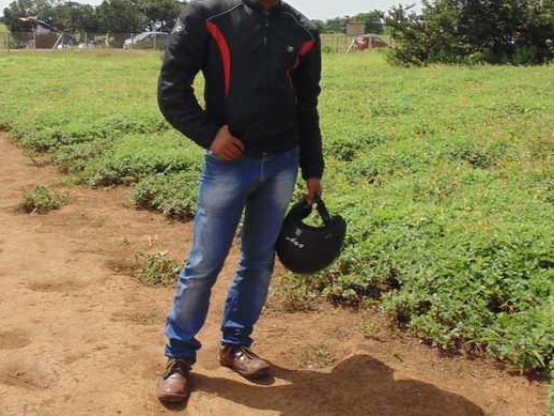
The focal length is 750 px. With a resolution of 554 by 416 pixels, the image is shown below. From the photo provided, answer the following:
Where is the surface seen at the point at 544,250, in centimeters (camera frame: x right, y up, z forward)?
(151, -24, 435)

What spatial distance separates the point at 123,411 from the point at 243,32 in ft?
5.54

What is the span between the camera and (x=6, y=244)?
553 centimetres

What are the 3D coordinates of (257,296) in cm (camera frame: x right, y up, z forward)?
(-10, -41, 354)

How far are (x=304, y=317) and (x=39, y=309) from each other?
1.52m

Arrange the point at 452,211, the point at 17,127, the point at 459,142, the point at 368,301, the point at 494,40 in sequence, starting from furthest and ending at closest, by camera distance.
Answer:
the point at 494,40 > the point at 17,127 > the point at 459,142 > the point at 452,211 > the point at 368,301

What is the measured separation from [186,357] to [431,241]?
1902 mm

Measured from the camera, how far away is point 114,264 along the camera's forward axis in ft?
16.9

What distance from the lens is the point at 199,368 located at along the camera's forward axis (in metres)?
3.65

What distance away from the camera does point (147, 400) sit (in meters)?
3.32

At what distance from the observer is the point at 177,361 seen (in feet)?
11.1

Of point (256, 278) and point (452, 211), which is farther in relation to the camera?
point (452, 211)

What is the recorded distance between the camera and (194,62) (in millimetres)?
3181

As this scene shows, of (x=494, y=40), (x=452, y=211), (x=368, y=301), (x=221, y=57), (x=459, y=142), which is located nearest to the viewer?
(x=221, y=57)

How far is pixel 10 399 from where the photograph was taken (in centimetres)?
326

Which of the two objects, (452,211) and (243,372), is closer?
(243,372)

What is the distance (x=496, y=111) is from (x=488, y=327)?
651 centimetres

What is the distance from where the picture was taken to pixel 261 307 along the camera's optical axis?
3.55 meters

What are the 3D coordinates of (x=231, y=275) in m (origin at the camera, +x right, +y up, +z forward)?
(-0.31, -0.45, 5.05)

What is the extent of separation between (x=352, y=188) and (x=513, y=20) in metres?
17.3

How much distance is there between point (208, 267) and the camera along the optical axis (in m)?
3.32

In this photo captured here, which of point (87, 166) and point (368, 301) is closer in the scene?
point (368, 301)

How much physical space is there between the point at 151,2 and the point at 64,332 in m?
62.5
